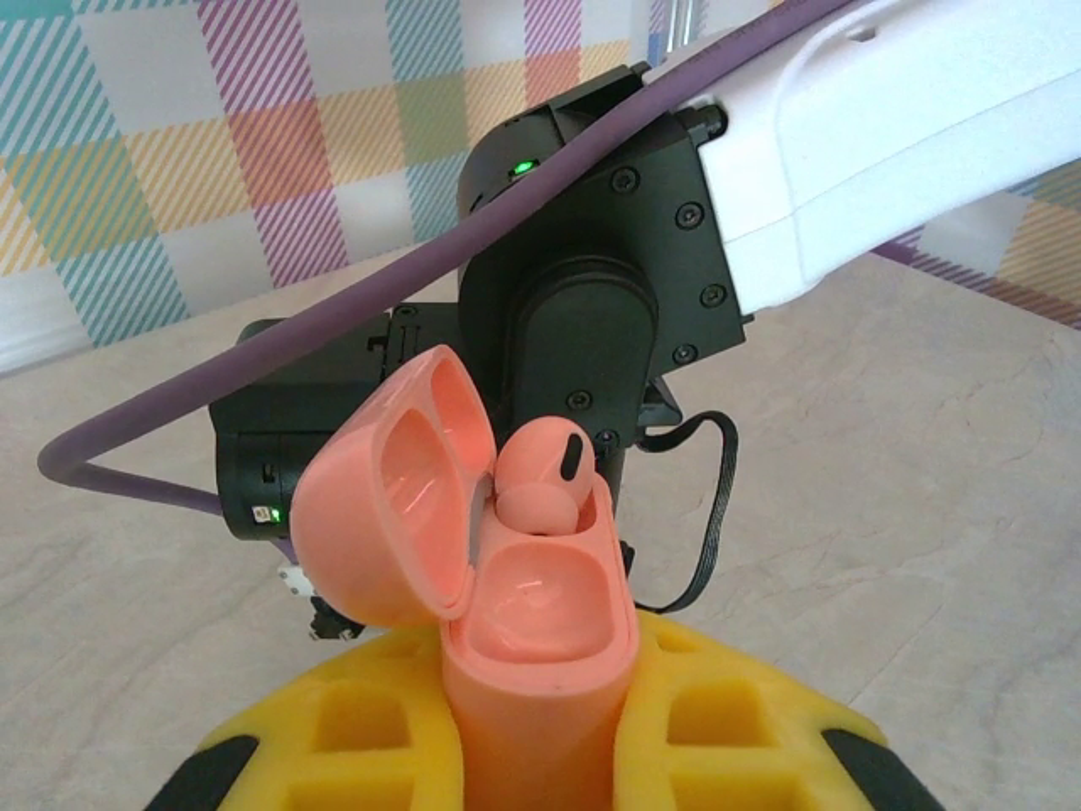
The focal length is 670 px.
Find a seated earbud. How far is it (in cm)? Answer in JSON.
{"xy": [546, 472], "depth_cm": 9.6}
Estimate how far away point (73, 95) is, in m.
0.52
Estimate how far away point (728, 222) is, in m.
0.15
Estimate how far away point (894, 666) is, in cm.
35.6
